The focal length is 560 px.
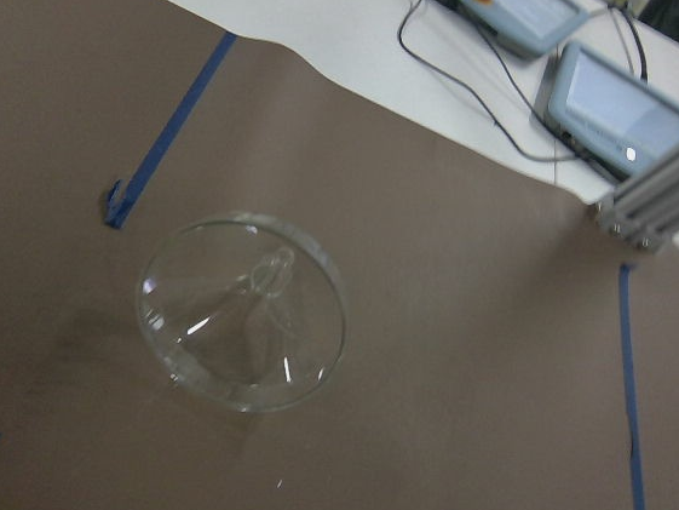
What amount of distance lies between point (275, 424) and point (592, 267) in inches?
12.78

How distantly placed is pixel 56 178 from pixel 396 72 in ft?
1.582

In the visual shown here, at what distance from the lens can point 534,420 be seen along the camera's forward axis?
1.299 feet

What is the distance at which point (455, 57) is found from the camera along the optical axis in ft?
2.573

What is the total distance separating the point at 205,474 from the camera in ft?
0.983

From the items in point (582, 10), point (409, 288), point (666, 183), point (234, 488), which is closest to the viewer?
point (234, 488)

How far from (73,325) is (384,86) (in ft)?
1.638

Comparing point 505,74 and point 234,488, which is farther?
point 505,74

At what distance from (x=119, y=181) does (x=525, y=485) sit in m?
0.330

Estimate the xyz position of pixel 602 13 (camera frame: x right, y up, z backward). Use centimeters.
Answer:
(47.2, 43.4, -102.8)

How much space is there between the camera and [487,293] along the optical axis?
17.27 inches

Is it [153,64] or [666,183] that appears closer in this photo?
[153,64]

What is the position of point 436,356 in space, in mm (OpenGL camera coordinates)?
(67, -71, -392)

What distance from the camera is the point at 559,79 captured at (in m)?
0.802

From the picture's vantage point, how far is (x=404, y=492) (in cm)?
33.6

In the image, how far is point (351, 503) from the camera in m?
0.321

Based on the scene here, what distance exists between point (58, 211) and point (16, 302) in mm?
64

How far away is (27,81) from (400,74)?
460 millimetres

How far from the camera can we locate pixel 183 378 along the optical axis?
320mm

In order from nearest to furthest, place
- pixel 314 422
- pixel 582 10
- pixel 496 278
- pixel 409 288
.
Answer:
pixel 314 422, pixel 409 288, pixel 496 278, pixel 582 10

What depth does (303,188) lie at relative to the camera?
423 mm

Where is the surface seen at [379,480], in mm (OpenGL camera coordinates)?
(24, -134, -334)

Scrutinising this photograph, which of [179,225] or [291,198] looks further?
[291,198]
